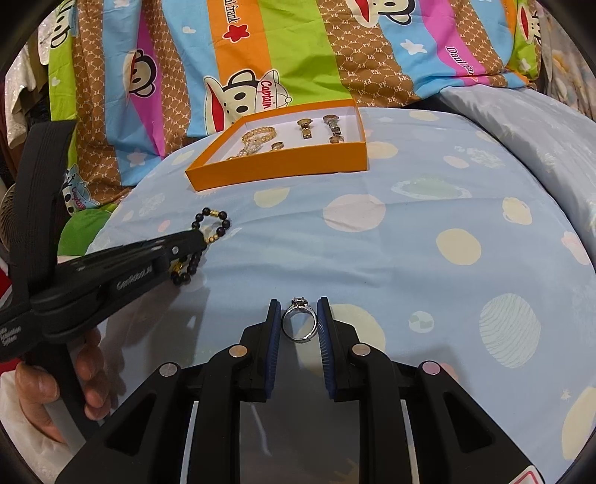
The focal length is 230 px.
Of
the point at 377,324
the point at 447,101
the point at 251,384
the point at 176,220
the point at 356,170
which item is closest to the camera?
the point at 251,384

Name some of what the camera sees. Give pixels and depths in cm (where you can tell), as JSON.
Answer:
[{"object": "grey quilt", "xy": [540, 123]}, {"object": "box", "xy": [283, 167], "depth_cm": 22.4}, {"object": "silver ring", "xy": [299, 323]}]

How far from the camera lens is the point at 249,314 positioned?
0.14m

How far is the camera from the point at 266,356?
0.08 metres

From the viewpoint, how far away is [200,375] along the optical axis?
68 millimetres

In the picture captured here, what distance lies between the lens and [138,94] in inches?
17.95

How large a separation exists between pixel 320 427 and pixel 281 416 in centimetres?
2.1

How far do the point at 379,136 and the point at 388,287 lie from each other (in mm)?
223

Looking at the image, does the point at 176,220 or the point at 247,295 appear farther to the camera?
the point at 176,220

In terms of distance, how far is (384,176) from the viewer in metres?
0.20

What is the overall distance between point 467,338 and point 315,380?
8.5 centimetres

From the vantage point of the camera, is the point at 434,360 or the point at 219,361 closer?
the point at 219,361

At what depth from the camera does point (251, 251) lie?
175mm

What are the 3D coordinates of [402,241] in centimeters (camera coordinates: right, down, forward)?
(7.1, -0.6, 14.8)

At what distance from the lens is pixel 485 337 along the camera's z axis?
0.09m

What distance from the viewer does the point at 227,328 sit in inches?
5.34

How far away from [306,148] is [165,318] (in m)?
0.19

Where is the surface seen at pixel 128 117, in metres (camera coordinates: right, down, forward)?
(-0.498, -0.390, 0.449)
